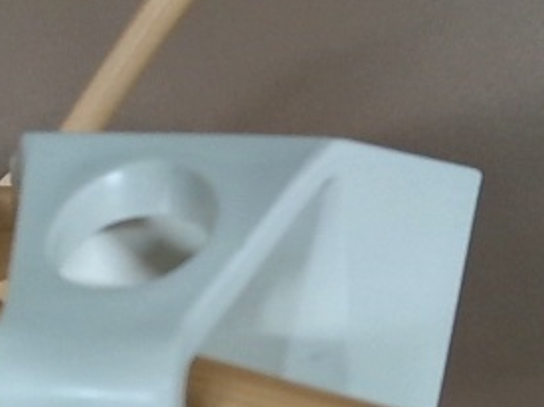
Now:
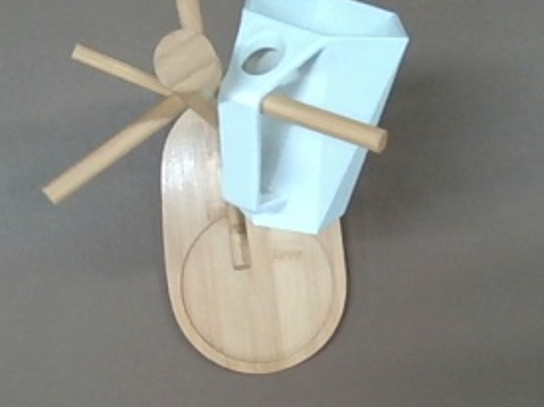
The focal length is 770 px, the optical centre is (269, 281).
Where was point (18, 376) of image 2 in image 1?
out of view
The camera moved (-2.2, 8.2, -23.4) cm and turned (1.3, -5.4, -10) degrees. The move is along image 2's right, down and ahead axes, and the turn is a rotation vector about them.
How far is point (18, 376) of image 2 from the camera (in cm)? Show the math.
Same point in image 1: out of view, so can't triangulate
Depth ≈ 61.9 cm
